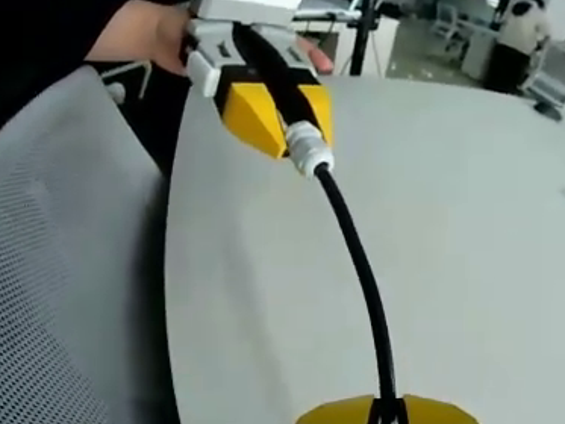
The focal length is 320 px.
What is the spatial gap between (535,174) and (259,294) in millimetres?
474

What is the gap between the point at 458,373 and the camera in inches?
7.46

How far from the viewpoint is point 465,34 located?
3.354 metres

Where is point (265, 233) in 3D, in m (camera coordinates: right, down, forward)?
(-0.016, 0.020, 0.301)

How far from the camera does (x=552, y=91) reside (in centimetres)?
185.9

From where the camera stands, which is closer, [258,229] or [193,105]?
[258,229]

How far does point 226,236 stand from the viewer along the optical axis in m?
0.299

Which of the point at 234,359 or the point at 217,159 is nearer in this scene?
the point at 234,359

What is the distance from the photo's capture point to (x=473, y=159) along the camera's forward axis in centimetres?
42.3

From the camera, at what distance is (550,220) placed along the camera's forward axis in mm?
322

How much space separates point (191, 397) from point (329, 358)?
10.3cm

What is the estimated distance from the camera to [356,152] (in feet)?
1.364

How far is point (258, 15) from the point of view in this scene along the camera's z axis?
219 millimetres

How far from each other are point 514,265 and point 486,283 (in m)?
0.052

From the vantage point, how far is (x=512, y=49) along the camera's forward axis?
7.795 ft

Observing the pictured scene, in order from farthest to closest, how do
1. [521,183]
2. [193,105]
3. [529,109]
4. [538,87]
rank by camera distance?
[538,87] → [529,109] → [193,105] → [521,183]

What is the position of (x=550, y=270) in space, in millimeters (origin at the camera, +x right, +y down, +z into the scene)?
(288, 60, 257)

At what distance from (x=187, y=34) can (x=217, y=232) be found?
7.01 inches

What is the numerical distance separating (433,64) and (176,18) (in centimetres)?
414.6

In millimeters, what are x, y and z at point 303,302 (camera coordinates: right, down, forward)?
(15, 70, 245)

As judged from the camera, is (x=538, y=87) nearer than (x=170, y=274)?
No

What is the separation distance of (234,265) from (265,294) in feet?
0.135

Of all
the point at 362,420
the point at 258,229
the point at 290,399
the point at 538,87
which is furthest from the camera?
the point at 538,87
